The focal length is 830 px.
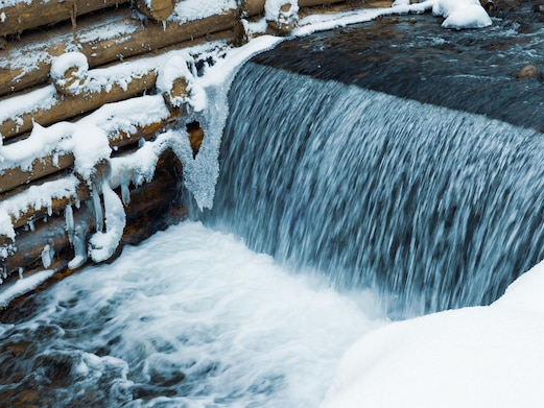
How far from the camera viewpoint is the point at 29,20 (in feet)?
20.1

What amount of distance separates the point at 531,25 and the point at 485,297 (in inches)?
128

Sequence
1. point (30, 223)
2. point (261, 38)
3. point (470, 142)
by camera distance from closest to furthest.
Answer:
1. point (470, 142)
2. point (30, 223)
3. point (261, 38)

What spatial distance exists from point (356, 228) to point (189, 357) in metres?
1.41

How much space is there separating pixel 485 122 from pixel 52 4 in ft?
10.8

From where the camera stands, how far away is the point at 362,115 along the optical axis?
5.87 m

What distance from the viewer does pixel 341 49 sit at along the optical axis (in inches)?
267

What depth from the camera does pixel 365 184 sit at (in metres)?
5.65

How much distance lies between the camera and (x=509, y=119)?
5011 millimetres

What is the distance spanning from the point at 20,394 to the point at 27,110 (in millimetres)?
2110

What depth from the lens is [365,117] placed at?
5834mm

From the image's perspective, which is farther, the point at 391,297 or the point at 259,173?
the point at 259,173

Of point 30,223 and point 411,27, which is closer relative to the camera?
point 30,223

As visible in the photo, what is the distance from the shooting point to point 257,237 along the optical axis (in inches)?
255

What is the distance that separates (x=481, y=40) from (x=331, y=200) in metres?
2.04

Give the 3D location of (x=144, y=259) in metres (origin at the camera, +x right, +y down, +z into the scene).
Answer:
(-1.00, 0.43, 6.57)

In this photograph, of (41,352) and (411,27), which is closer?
(41,352)

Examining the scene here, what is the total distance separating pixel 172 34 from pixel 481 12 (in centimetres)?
268

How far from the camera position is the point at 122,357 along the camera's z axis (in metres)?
5.37

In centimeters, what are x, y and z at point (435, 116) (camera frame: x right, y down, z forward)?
(107, -57, 540)

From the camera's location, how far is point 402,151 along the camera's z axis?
5.47 meters

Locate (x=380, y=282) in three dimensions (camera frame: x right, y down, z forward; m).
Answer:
(0.71, 0.51, 5.43)

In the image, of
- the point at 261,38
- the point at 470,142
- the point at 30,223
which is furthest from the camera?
the point at 261,38
